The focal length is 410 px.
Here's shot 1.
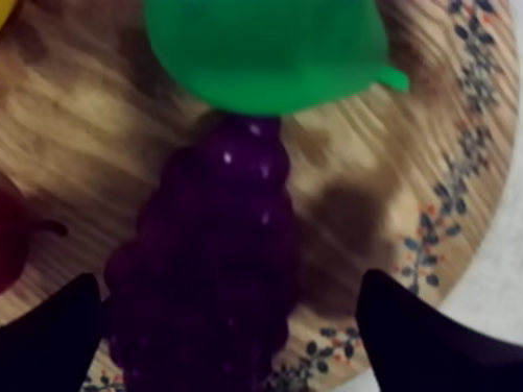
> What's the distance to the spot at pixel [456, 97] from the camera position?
12.6 cm
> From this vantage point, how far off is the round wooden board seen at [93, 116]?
13.8 cm
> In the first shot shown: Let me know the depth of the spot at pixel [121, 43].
13.1 cm
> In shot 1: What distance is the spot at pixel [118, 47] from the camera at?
13.1 cm
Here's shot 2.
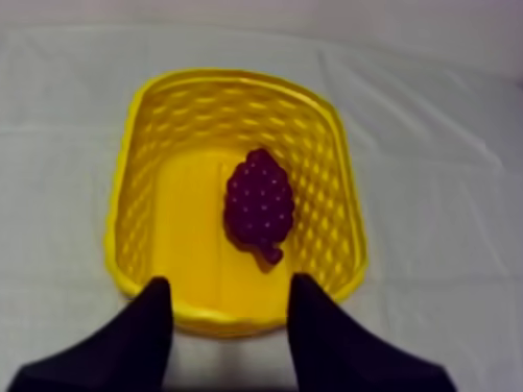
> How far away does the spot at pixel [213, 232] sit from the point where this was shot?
37.6 cm
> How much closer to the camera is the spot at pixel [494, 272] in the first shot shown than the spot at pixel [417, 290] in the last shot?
22.5 cm
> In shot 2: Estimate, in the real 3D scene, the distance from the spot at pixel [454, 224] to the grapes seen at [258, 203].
24.8 cm
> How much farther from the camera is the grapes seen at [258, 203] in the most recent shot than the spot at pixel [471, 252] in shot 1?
20.2 cm
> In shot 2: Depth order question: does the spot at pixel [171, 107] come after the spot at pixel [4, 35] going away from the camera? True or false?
False
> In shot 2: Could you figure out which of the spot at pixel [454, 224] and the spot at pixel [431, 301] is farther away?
The spot at pixel [454, 224]
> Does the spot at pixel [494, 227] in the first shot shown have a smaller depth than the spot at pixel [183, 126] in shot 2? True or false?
True
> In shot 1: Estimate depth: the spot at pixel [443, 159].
13.3 cm
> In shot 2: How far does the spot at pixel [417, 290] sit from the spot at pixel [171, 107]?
29.7 cm
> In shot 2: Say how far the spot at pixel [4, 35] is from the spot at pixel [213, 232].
42.5 cm
